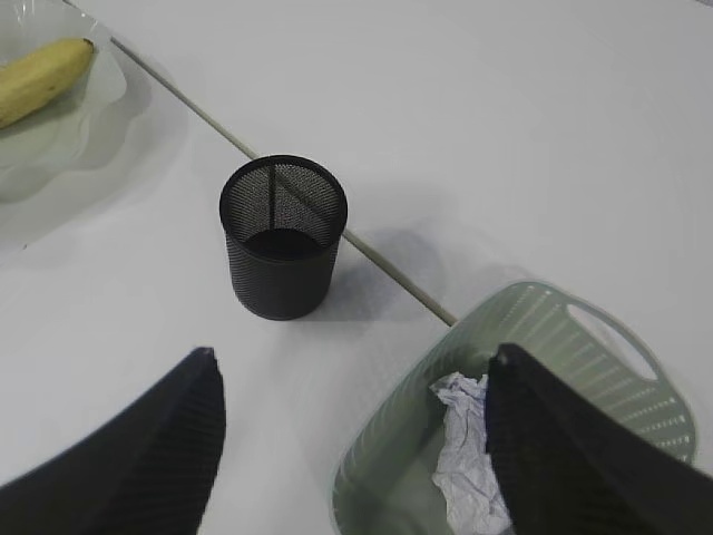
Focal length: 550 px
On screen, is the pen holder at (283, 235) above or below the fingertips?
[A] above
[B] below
[A] above
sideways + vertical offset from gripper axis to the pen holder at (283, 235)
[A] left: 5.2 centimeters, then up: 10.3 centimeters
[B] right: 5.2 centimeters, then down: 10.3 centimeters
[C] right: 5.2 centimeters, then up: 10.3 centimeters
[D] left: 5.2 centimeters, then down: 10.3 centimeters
[D] left: 5.2 centimeters, then down: 10.3 centimeters
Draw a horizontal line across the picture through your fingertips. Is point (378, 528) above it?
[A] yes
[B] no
[B] no
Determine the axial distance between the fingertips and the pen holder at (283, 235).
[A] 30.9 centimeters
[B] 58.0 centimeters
[A] 30.9 centimeters
